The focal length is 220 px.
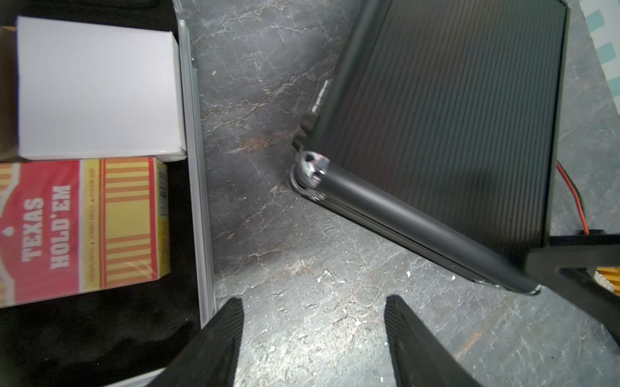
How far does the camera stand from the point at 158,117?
0.13 m

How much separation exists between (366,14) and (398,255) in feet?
0.60

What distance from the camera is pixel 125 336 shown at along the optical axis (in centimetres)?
13.4

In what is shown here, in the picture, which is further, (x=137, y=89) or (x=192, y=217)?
(x=192, y=217)

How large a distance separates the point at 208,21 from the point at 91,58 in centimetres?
9.5

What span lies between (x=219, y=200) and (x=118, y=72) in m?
0.09

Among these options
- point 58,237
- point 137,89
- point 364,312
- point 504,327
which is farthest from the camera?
point 504,327

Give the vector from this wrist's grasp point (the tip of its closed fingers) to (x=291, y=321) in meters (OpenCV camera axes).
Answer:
(-0.017, 0.045, 0.070)

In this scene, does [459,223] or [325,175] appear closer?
[325,175]

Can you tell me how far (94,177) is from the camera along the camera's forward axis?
11.6cm

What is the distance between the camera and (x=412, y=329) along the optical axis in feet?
0.24

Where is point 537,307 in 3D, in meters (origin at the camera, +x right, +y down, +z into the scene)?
(0.249, 0.125, 0.240)

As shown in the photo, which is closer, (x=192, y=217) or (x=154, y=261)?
(x=154, y=261)

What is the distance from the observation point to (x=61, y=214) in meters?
0.11

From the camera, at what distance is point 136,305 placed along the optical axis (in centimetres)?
13.8

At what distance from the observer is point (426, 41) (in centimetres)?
15.8

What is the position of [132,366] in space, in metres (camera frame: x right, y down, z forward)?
(-0.110, 0.103, 0.132)

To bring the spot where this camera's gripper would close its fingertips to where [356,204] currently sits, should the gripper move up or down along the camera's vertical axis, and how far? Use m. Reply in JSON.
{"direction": "up", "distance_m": 0.041}

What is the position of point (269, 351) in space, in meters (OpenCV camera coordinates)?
(-0.032, 0.112, 0.158)

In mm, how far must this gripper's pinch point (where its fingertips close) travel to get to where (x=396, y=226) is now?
66

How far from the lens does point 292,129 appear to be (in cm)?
19.1

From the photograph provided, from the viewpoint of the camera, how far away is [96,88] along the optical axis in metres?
0.12

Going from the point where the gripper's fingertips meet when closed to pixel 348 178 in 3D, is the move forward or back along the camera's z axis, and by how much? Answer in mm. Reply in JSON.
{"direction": "forward", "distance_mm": 23}

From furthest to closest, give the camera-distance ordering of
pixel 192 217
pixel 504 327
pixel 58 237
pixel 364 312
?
pixel 504 327 > pixel 364 312 > pixel 192 217 > pixel 58 237

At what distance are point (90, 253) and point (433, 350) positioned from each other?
15.6cm

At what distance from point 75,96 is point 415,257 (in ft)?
0.87

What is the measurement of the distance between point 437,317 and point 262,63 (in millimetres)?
270
